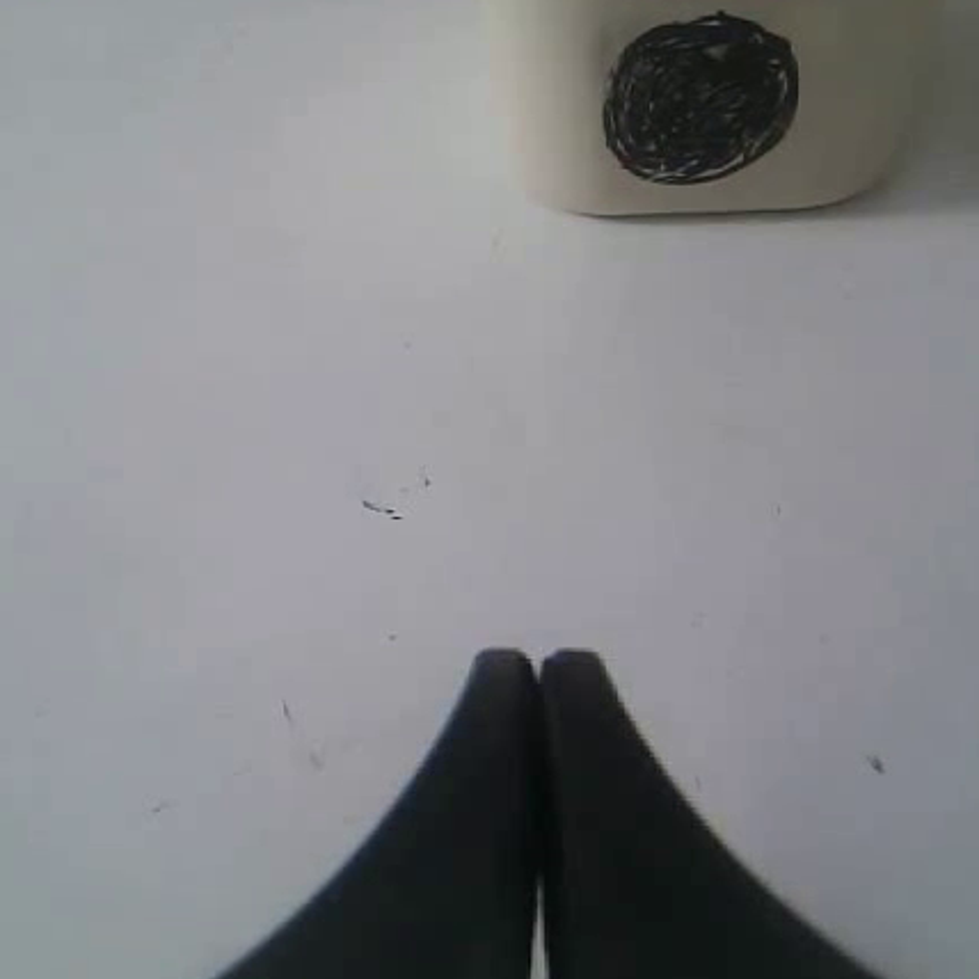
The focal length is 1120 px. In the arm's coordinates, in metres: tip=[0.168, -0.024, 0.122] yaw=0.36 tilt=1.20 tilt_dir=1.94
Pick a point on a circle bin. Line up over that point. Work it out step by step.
Circle bin: at (710, 97)
Going straight down, the gripper lands: below the picture
Gap right in the picture ≈ 0.059 m
Gap up in the picture ≈ 0.295 m
Picture right, in the arm's axes = (cos(yaw), sin(yaw)) = (cos(0.36), sin(0.36)) = (0.936, 0.352)
Picture up, in the arm's axes = (-sin(yaw), cos(yaw)) = (-0.352, 0.936)
Move = gap right × picture right + gap up × picture up = 0.059 × (0.936, 0.352) + 0.295 × (-0.352, 0.936) = (-0.049, 0.297) m
New position = tip + move = (0.168, -0.024) + (-0.049, 0.297) = (0.119, 0.273) m
Distance to move = √((-0.049)² + 0.297²) = 0.301 m
Lined up already (within 0.02 m)? 0.301 ≥ 0.02, so no
